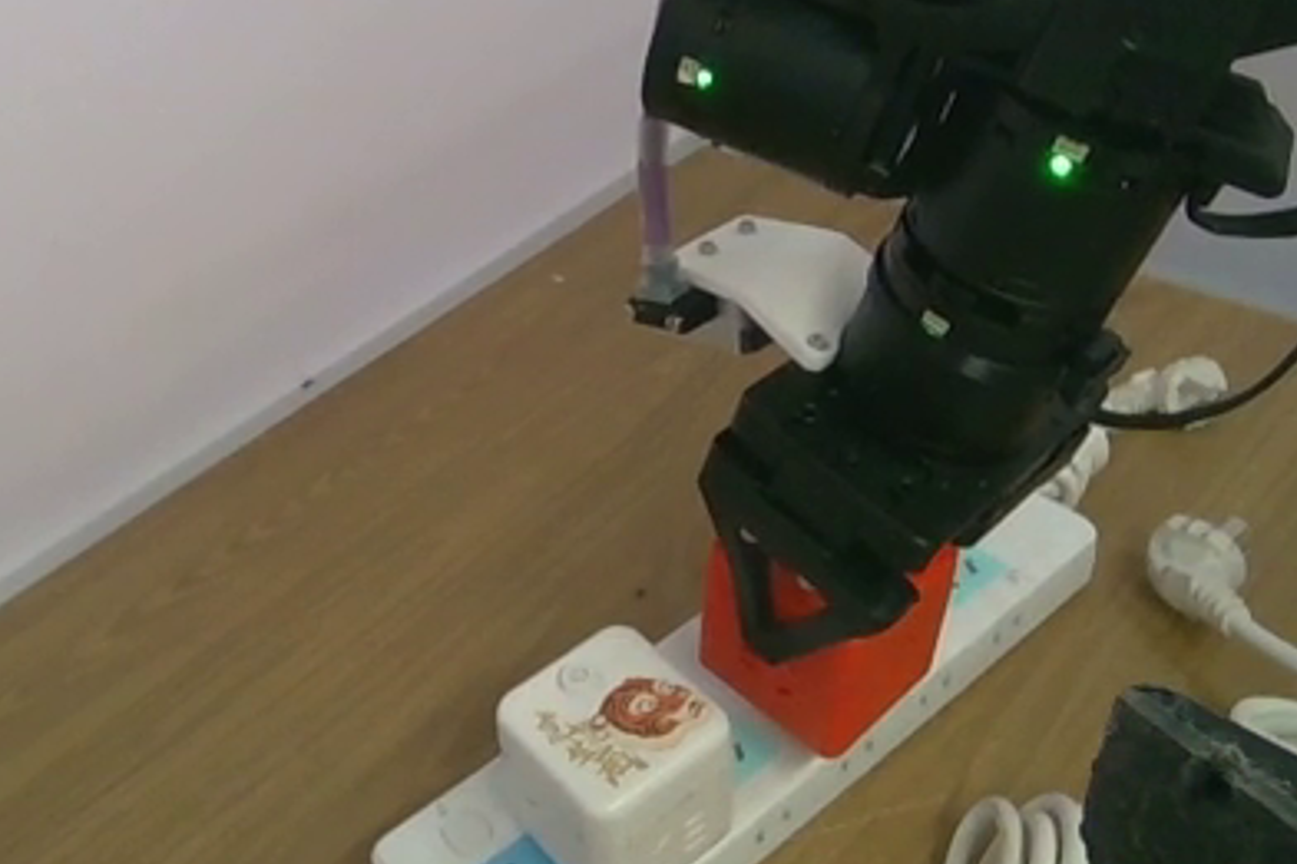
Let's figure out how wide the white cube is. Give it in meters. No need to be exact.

0.07 metres

